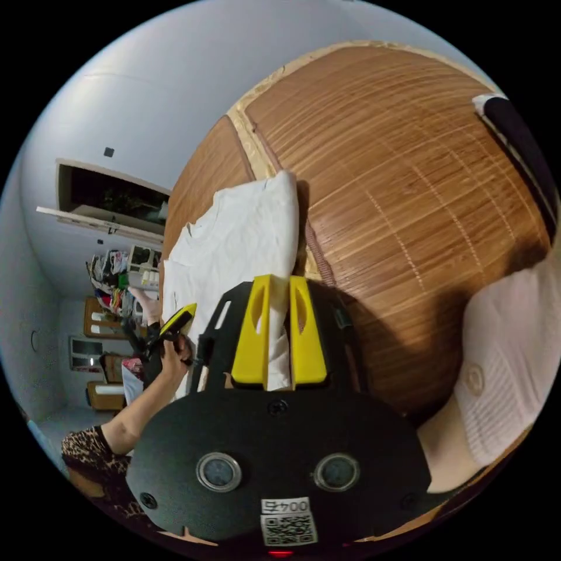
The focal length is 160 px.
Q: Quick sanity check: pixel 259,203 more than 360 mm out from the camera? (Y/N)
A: N
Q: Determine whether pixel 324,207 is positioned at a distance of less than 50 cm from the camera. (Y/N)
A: Y
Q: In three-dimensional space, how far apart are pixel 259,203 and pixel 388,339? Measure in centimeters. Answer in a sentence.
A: Pixel 259,203 and pixel 388,339 sit about 28 cm from each other.
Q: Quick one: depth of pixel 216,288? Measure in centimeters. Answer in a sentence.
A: From where the picture was taken, pixel 216,288 is about 34 cm away.
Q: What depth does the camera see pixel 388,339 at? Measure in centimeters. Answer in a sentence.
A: In camera coordinates, pixel 388,339 has a depth of 14 cm.
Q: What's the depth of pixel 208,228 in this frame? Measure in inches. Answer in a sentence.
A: In camera coordinates, pixel 208,228 has a depth of 17 in.
